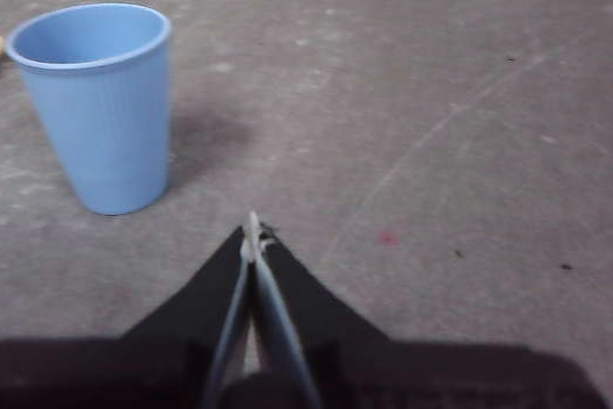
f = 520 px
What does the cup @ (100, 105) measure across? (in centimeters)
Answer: It's about 7.1 cm across.
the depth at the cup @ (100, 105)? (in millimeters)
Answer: Close to 256 mm.
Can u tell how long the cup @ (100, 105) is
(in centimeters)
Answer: I'd say 11.9 cm.
